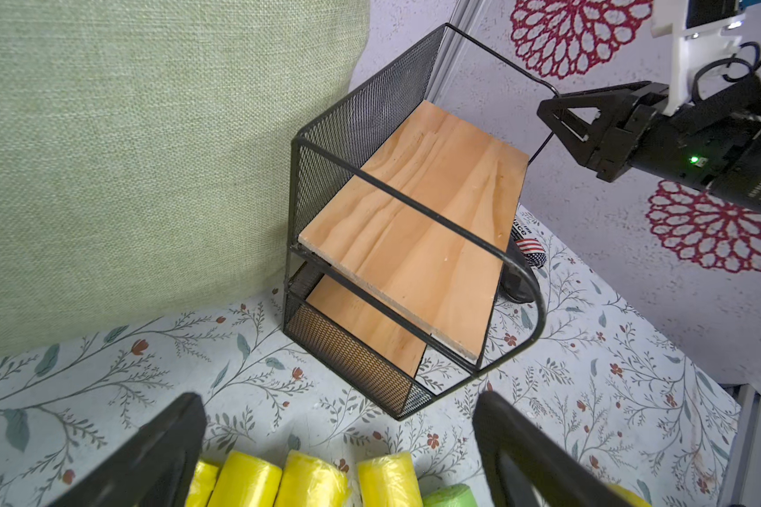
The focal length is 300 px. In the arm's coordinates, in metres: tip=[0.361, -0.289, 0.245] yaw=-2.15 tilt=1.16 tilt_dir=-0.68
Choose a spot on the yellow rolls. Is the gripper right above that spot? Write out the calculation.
Yellow rolls: at (310, 480)
Spot straight below the gripper: (291, 460)
Offset right in the image: about 0.017 m
Offset up in the image: about -0.012 m
Image right, in the arm's axes = (cos(yaw), sin(yaw)) = (cos(-2.15), sin(-2.15)) = (-0.547, -0.837)
Image up, in the arm's axes = (-sin(yaw), cos(yaw)) = (0.837, -0.547)
Move = offset right * image right + offset up * image up = 0.017 * (-0.547, -0.837) + (-0.012) * (0.837, -0.547) = (-0.019, -0.008) m
New position = tip + move = (0.361, -0.289) + (-0.019, -0.008) = (0.342, -0.297) m
Length of the move = sqrt((-0.019)^2 + (-0.008)^2) = 0.021 m
Lined up (within 0.02 m)? 0.021 >= 0.02, so no
